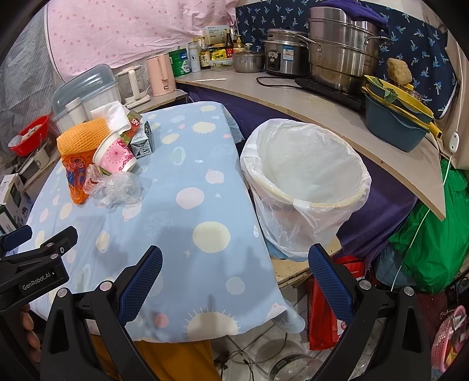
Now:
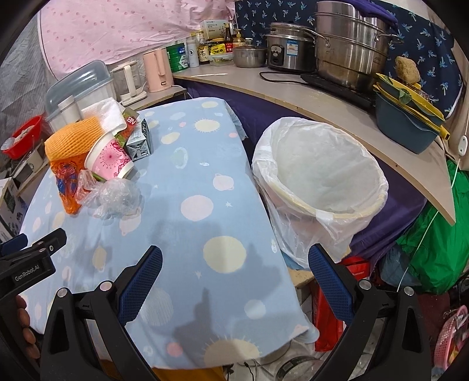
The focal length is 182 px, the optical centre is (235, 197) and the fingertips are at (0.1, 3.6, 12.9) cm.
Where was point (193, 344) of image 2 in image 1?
[177, 314]
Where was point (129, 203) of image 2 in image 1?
[131, 193]
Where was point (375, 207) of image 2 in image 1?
[354, 199]
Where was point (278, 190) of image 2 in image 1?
[261, 182]
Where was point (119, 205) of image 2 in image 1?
[123, 195]
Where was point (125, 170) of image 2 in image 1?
[129, 165]
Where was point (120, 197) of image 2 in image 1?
[124, 187]
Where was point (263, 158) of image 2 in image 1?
[249, 154]
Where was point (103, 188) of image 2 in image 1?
[109, 179]
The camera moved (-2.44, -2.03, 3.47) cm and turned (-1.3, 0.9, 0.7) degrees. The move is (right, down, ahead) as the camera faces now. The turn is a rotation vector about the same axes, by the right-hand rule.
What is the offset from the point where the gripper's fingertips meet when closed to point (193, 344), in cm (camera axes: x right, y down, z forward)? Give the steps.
Match in image 1: (177, 314)
Lens distortion: too large to triangulate
Estimated depth ≈ 14.8 cm
Right of the camera ≈ -4.7 cm
Down from the camera ≈ 16.2 cm
Offset = (right, down, depth) - fingertips = (-4.7, 16.2, 14.8) - (0.1, 3.6, 12.9) = (-4.8, 12.6, 1.9) cm
Between the fingers? no
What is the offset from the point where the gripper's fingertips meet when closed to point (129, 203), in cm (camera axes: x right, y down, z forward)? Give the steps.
Match in image 1: (131, 193)
Lens distortion: too large to triangulate
Estimated depth ≈ 24.5 cm
Right of the camera ≈ -16.3 cm
Down from the camera ≈ 0.9 cm
Offset = (right, down, depth) - fingertips = (-16.3, 0.9, 24.5) - (0.1, 3.6, 12.9) = (-16.4, -2.7, 11.6) cm
Between the fingers? no
